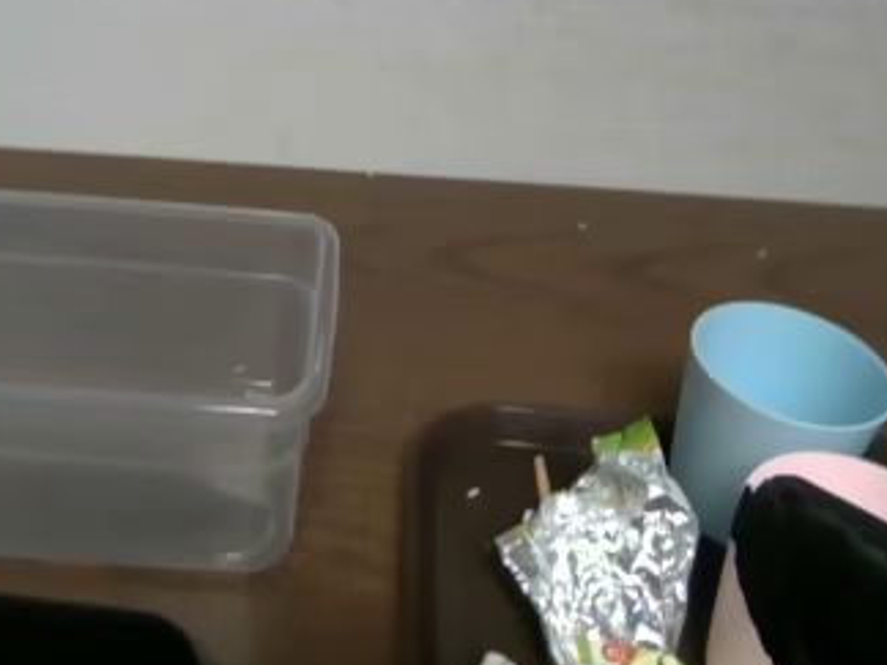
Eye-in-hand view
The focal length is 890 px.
A puck slides from the pink cup at pixel <882, 485> horizontally toward the left border of the image. Will it go over the image's central vertical line?
Yes

Which way must the camera pan, left or right, for the pink cup at pixel <882, 485> to leave the frame without ever passing the middle?
Left

If you cut the photo in half but wanted to keep the light blue cup at pixel <787, 389>, which half would you throw away, right or left?
Left

Starting at the middle of the photo, does the path to the light blue cup at pixel <787, 389> head away from or towards the left border?
Away from

